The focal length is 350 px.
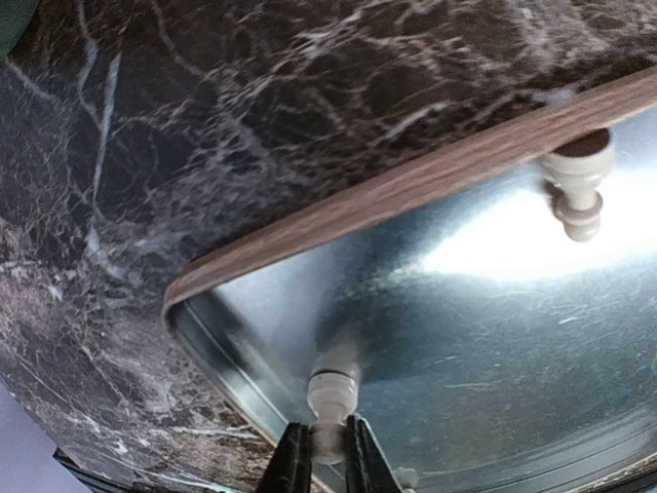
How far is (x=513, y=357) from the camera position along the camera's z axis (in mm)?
93

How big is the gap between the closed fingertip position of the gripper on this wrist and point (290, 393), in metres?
0.03

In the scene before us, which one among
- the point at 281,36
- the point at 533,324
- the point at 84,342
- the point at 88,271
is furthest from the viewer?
the point at 84,342

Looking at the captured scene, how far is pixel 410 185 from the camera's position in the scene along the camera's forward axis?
6.7 cm

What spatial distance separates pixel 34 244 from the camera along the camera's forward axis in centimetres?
10.7

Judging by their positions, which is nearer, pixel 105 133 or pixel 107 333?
pixel 105 133

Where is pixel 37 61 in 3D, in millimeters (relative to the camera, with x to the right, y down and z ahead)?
(-87, -57, 73)

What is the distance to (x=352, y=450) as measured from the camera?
7.3 centimetres

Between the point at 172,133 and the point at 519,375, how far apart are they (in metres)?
0.12

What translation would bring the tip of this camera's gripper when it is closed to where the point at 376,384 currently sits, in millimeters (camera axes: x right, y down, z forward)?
(16, -10, 13)

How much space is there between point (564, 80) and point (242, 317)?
0.346 feet

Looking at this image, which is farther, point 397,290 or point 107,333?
point 107,333

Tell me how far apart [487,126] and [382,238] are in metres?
0.04

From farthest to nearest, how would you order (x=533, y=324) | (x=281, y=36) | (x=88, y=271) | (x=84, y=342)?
(x=84, y=342) > (x=88, y=271) > (x=533, y=324) > (x=281, y=36)

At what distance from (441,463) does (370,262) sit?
0.346 ft

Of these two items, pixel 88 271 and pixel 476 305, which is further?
pixel 88 271

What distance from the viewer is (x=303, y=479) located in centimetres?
6.4

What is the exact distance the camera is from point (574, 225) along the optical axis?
0.208 feet

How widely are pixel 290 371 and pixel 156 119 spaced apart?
0.278 ft

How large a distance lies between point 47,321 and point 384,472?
0.16 m

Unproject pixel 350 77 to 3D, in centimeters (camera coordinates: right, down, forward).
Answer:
(0.6, -3.6, 6.8)

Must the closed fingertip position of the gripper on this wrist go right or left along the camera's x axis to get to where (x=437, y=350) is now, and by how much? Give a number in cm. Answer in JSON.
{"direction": "right", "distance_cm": 3.2}

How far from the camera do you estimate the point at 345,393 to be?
3.98 inches

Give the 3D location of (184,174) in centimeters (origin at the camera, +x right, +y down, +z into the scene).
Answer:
(-3.4, -1.9, 8.4)

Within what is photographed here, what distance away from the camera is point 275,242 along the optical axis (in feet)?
0.25

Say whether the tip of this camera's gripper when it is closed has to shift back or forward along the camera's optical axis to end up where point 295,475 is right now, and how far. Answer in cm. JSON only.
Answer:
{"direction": "back", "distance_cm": 2.8}

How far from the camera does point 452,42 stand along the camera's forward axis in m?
0.06
